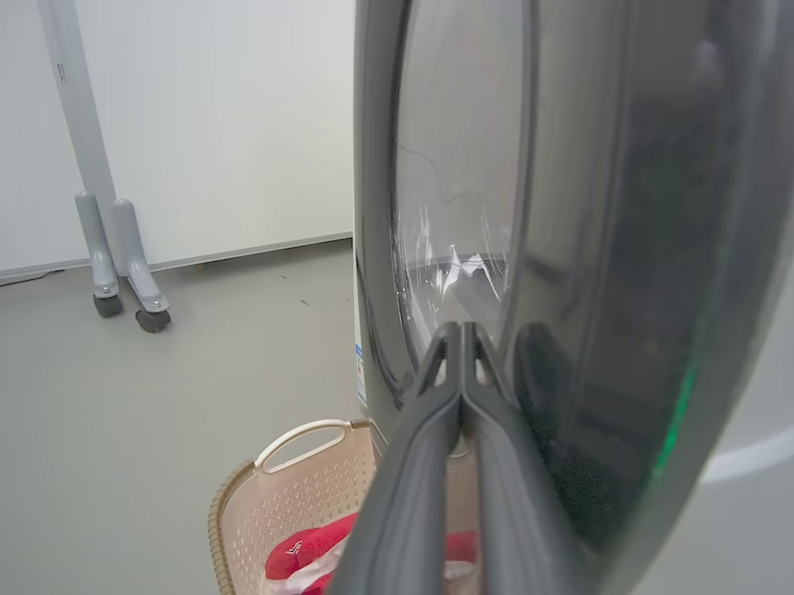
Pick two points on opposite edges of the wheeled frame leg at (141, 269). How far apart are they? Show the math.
True size: about 28.6 cm
Endpoints: (123, 199), (157, 331)
Apparent size = sqrt((157 - 123)^2 + (331 - 199)^2) = 136 px
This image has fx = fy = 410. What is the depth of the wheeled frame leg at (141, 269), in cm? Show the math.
Depth = focal length * true size / apparent size = 410 * 28.6 / 136 = 86.2 cm
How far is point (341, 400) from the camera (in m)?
0.699
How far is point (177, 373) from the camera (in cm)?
77.8
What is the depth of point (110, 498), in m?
0.517
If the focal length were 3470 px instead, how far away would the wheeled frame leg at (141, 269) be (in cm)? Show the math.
Depth = focal length * true size / apparent size = 3470 * 28.6 / 136 = 729.7 cm
